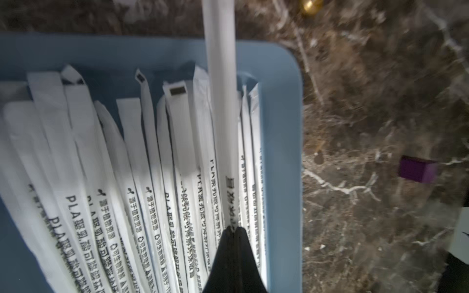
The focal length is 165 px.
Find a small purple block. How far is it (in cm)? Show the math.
Position in the image: (417, 172)
Endpoints: (415, 181), (419, 158)
Size in the image = √((419 - 415)² + (181 - 158)²) = 23 px
True size ≈ 3.3 cm
Distance from the camera = focal length × true size / size in the image = 165 × 3.3 / 23 = 23.7 cm
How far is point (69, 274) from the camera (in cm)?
10.7
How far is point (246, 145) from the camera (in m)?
0.14
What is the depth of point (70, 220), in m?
0.10
